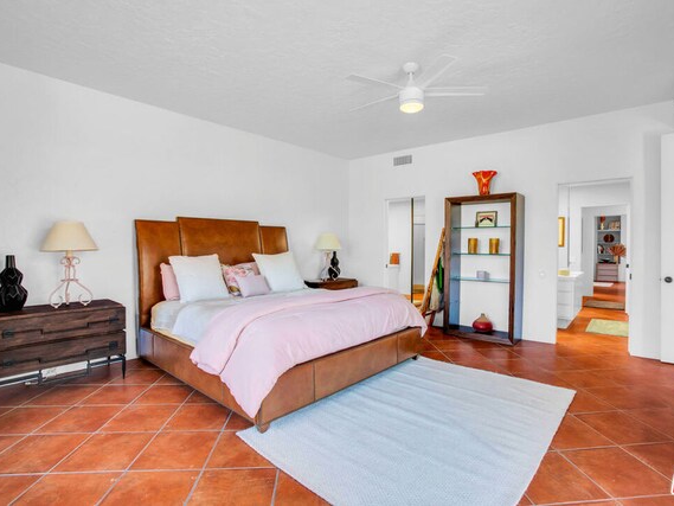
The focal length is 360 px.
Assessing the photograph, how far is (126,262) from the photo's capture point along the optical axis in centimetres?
411

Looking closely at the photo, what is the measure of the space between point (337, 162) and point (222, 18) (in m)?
4.24

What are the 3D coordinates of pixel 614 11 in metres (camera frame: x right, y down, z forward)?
(1.89, -1.64, 2.38)

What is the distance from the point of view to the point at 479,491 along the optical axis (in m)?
1.89

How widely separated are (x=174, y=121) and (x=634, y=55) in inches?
187

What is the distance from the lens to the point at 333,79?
347 centimetres

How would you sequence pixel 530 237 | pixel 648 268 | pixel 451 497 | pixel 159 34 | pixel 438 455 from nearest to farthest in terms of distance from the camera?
pixel 451 497, pixel 438 455, pixel 159 34, pixel 648 268, pixel 530 237

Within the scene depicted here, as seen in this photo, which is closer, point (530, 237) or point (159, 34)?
point (159, 34)

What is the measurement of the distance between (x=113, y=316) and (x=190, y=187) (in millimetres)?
1845

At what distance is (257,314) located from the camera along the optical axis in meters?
2.77

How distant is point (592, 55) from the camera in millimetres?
2966

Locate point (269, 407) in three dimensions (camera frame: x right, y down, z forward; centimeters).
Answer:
(-47, 107, 252)

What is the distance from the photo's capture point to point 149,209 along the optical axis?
14.1ft

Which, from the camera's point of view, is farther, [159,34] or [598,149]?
[598,149]

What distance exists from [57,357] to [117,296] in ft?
3.09

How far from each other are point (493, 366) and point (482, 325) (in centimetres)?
123

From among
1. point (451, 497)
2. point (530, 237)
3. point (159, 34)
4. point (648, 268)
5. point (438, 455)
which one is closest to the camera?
point (451, 497)

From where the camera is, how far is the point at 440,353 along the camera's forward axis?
14.2 feet

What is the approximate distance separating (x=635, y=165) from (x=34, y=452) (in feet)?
20.2

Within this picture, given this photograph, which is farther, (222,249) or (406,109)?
(222,249)

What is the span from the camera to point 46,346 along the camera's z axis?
3176 millimetres

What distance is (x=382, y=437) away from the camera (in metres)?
2.43

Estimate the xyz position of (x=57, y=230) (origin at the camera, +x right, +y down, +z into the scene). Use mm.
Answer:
(-2518, -204, 3339)
